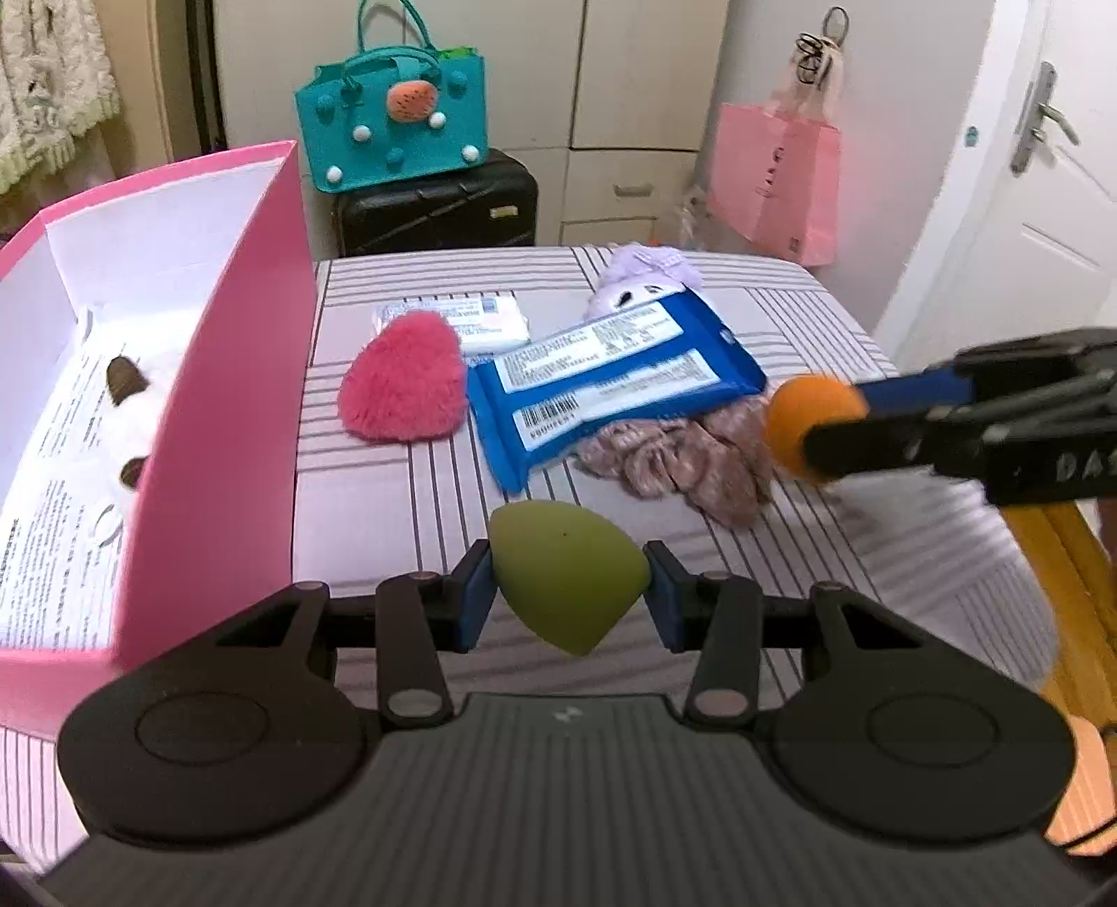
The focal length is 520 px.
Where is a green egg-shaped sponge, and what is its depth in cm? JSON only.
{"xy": [572, 574], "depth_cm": 12.8}
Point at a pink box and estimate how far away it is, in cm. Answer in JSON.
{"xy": [203, 237], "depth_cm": 24.5}
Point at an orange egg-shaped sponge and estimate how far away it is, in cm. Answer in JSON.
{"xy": [808, 401], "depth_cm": 16.2}
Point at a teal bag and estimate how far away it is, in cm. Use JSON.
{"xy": [401, 111], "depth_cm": 63.1}
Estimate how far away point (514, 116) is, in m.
0.890
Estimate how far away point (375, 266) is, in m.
0.335
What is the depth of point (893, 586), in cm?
20.2
